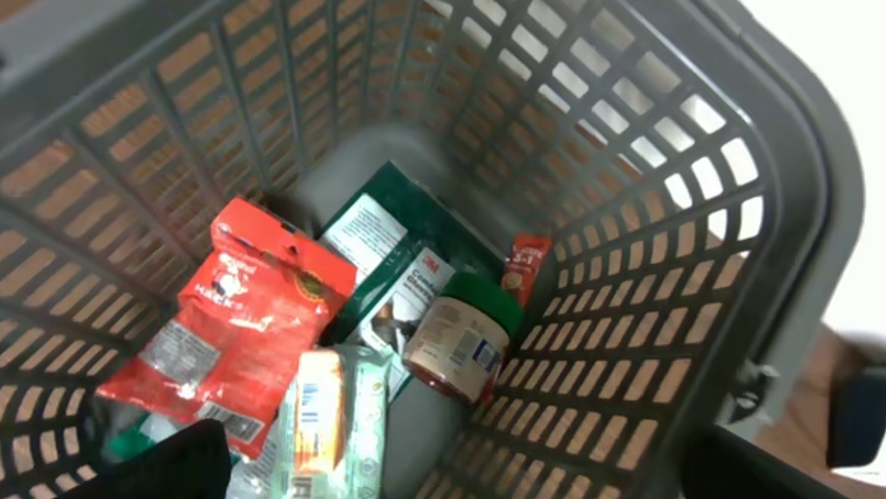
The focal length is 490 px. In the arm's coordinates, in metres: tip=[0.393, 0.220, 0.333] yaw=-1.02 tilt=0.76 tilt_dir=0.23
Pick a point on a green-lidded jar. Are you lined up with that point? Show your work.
Green-lidded jar: at (460, 337)
Spot straight below the gripper: (345, 416)
Offset right in the image ≈ 0.079 m
Offset up in the image ≈ 0.055 m
Image right, in the arm's axes = (cos(yaw), sin(yaw)) = (cos(-1.02), sin(-1.02)) = (0.523, -0.852)
Image up, in the arm's axes = (-sin(yaw), cos(yaw)) = (0.852, 0.523)
Move = offset right × image right + offset up × image up = 0.079 × (0.523, -0.852) + 0.055 × (0.852, 0.523) = (0.088, -0.039) m
Target = tip + move = (0.393, 0.220) + (0.088, -0.039) = (0.481, 0.181) m
Length of the move = √(0.088² + (-0.039)²) = 0.096 m
Lined up (within 0.02 m)? 0.096 ≥ 0.02, so no
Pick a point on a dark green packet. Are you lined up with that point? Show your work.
Dark green packet: at (380, 241)
Spot straight below the gripper: (345, 416)
Offset right in the image ≈ 0.026 m
Offset up in the image ≈ 0.139 m
Image right, in the arm's axes = (cos(yaw), sin(yaw)) = (cos(-1.02), sin(-1.02)) = (0.523, -0.852)
Image up, in the arm's axes = (-sin(yaw), cos(yaw)) = (0.852, 0.523)
Move = offset right × image right + offset up × image up = 0.026 × (0.523, -0.852) + 0.139 × (0.852, 0.523) = (0.132, 0.051) m
Target = tip + move = (0.393, 0.220) + (0.132, 0.051) = (0.525, 0.271) m
Length of the move = √(0.132² + 0.051²) = 0.142 m
Lined up (within 0.02 m)? 0.142 ≥ 0.02, so no
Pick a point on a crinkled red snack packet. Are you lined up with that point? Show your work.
Crinkled red snack packet: at (251, 342)
Spot straight below the gripper: (345, 416)
Offset right in the image ≈ -0.064 m
Offset up in the image ≈ 0.049 m
Image right, in the arm's axes = (cos(yaw), sin(yaw)) = (cos(-1.02), sin(-1.02)) = (0.523, -0.852)
Image up, in the arm's axes = (-sin(yaw), cos(yaw)) = (0.852, 0.523)
Move = offset right × image right + offset up × image up = -0.064 × (0.523, -0.852) + 0.049 × (0.852, 0.523) = (0.008, 0.080) m
Target = tip + move = (0.393, 0.220) + (0.008, 0.080) = (0.401, 0.300) m
Length of the move = √(0.008² + 0.080²) = 0.080 m
Lined up (within 0.02 m)? 0.080 ≥ 0.02, so no
